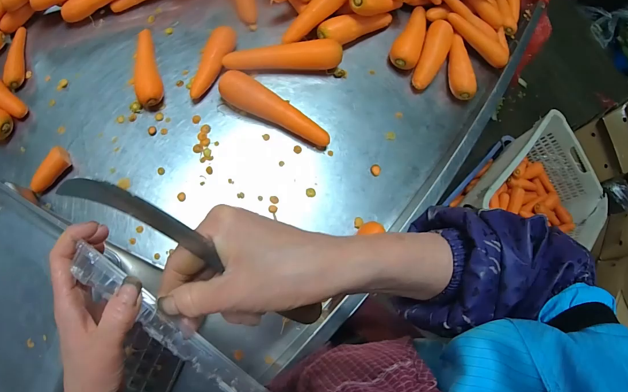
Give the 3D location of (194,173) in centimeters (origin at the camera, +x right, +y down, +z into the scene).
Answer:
(-16.4, -3.3, 47.3)

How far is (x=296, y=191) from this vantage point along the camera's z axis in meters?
0.50

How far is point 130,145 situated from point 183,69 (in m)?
0.15

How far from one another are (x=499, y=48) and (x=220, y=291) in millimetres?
694

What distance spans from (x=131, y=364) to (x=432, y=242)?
36.3cm

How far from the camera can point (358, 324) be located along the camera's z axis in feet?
1.49

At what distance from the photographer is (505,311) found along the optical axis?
8.49 inches

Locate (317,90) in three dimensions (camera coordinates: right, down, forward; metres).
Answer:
(0.009, -0.167, 0.547)

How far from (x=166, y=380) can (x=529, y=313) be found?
0.41 m

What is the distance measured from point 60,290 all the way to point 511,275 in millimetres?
307

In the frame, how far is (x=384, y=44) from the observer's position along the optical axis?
0.60m

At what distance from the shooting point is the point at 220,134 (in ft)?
1.62

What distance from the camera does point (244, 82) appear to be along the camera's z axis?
0.47 m

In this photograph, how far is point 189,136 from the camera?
1.584 ft

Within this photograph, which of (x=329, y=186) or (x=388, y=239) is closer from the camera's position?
(x=388, y=239)

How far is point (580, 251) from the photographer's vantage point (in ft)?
0.70

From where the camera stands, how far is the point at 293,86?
0.54m

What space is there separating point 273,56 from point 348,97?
0.442 ft

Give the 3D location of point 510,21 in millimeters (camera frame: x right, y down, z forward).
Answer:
(471, -406, 657)
